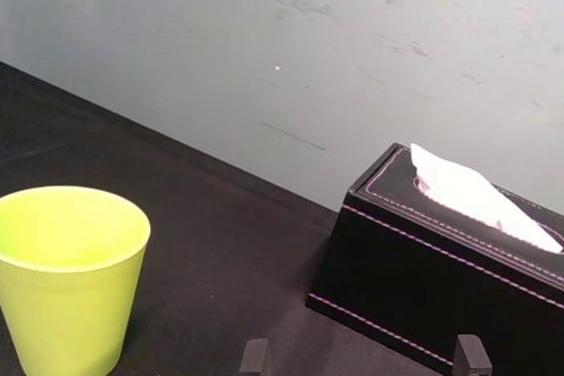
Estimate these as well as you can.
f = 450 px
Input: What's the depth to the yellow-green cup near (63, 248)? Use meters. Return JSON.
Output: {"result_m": 0.215}
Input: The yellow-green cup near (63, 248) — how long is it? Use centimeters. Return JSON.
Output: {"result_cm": 9.2}
